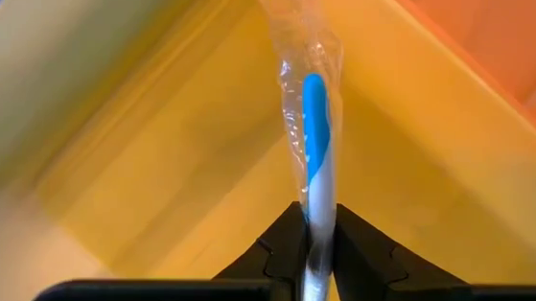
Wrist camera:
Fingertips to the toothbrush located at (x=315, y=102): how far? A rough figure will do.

Approximately 0.04 metres

